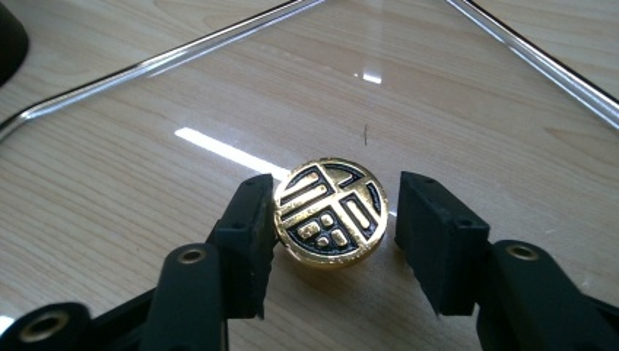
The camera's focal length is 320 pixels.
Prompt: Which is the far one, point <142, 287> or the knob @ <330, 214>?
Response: point <142, 287>

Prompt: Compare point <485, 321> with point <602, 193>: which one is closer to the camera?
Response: point <485, 321>

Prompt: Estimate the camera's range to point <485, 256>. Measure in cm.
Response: approximately 6.7 cm

